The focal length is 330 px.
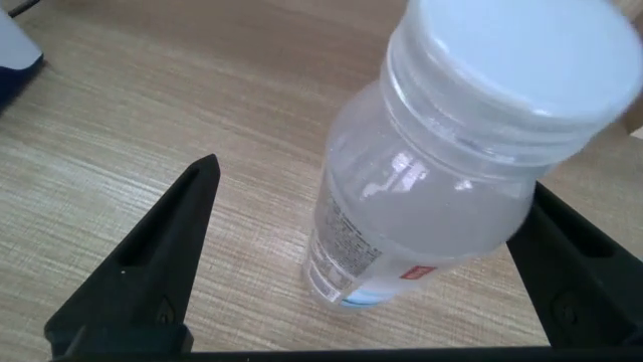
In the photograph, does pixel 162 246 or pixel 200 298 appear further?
pixel 200 298

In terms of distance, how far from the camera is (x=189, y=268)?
0.311 feet

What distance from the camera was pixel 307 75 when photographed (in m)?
0.288

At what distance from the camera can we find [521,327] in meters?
0.222

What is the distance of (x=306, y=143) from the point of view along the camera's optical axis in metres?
0.260

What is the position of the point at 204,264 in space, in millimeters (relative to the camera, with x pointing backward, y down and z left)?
(-213, 55, 75)

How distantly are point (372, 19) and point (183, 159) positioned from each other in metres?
0.229

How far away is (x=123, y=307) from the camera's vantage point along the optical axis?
66mm

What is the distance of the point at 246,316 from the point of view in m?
0.204

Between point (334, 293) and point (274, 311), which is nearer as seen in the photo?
point (334, 293)

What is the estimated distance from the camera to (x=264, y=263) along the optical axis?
0.219 m

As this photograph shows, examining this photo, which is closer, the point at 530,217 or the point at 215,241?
the point at 530,217

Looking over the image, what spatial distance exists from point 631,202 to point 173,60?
1.358 ft

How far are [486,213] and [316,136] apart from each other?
19.4 cm

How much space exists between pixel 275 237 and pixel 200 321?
0.069m

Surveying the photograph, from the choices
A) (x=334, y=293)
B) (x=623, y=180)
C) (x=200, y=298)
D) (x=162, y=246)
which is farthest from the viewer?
(x=623, y=180)

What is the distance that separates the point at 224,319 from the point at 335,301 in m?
0.074

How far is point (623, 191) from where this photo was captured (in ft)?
0.944

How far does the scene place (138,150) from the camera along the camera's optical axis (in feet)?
0.787

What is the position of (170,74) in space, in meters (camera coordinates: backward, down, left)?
(-0.272, -0.088, 0.125)

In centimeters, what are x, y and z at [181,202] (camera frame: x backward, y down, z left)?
(-9.8, 0.7, 4.2)

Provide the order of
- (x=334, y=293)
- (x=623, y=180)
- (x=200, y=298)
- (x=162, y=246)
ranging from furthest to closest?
(x=623, y=180), (x=200, y=298), (x=334, y=293), (x=162, y=246)

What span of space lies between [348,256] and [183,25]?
283 millimetres
